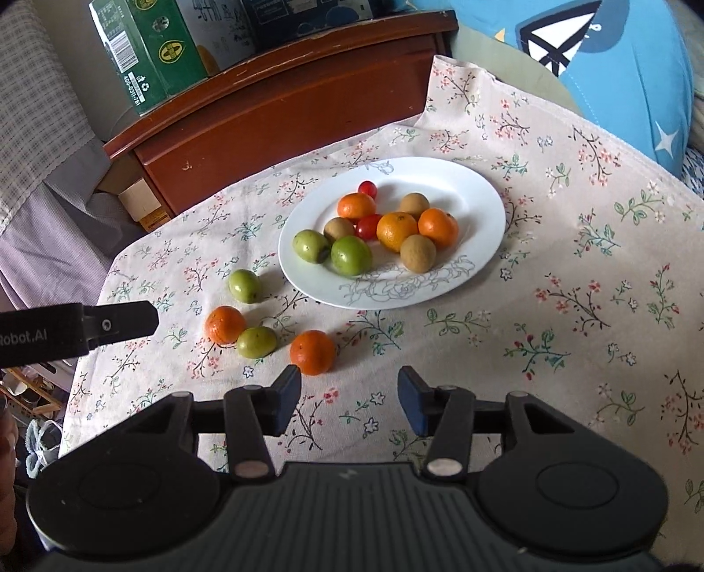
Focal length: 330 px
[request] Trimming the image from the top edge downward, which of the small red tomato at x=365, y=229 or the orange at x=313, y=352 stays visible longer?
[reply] the orange
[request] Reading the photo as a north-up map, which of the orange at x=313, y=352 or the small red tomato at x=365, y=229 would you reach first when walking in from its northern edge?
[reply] the small red tomato
